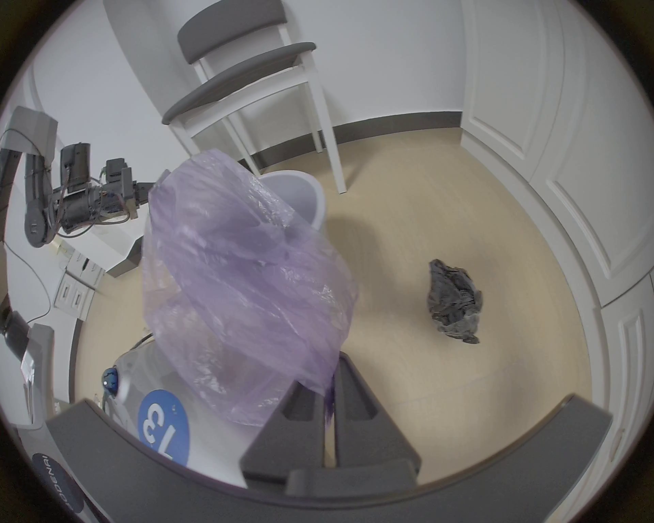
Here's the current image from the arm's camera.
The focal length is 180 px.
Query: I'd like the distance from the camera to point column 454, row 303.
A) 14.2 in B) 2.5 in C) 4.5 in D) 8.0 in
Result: D) 8.0 in
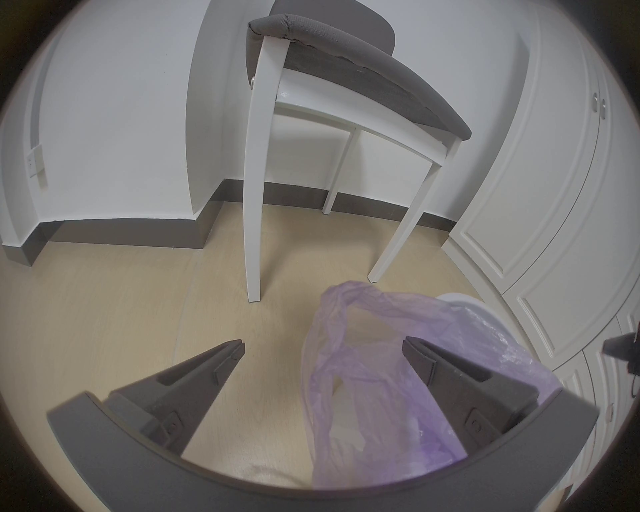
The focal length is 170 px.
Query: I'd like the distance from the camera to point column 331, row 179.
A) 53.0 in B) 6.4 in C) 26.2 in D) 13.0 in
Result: C) 26.2 in
